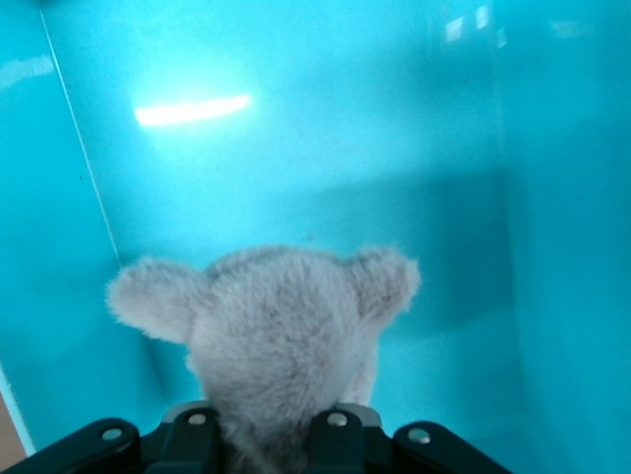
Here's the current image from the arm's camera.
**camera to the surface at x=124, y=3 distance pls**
roughly 23.3 cm

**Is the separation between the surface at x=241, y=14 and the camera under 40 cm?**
yes

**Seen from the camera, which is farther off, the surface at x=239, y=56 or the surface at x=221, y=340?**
the surface at x=239, y=56

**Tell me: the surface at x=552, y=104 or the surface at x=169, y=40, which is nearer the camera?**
the surface at x=552, y=104

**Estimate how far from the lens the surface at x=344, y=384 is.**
roughly 13.0 cm

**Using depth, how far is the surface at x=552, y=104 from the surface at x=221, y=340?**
roughly 17.0 cm

